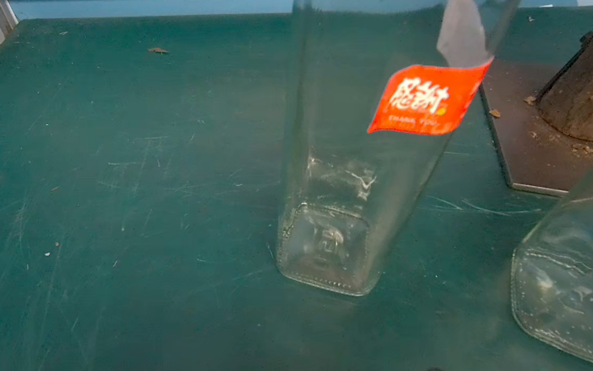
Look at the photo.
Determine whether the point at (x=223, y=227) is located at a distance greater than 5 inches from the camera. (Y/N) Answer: Y
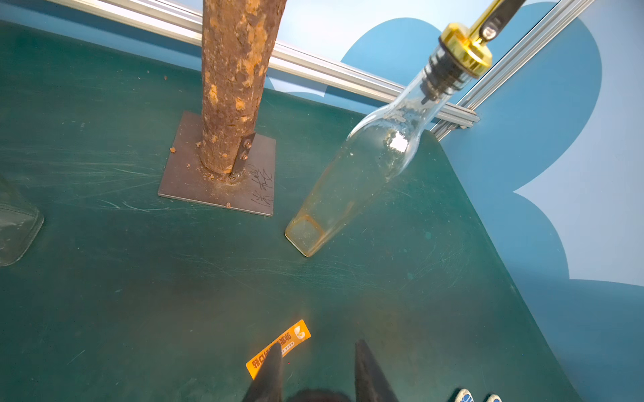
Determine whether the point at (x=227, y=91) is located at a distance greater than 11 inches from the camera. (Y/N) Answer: N
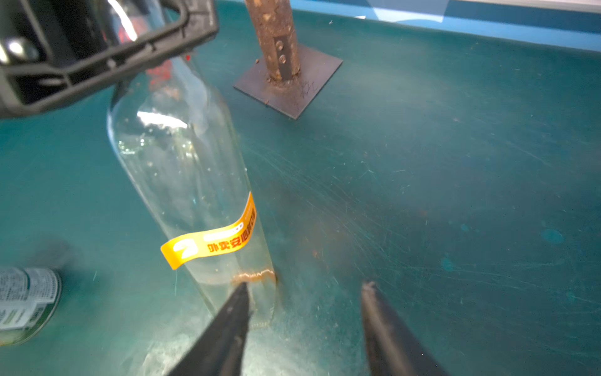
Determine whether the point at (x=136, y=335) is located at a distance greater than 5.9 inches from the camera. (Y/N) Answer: Y
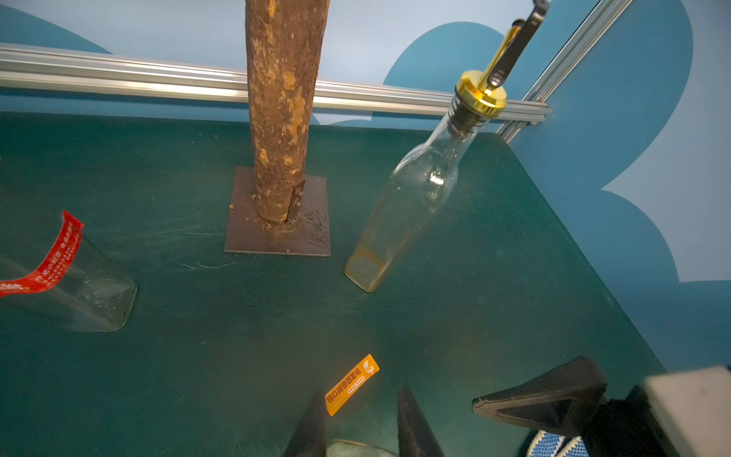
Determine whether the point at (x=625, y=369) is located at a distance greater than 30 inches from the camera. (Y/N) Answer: N
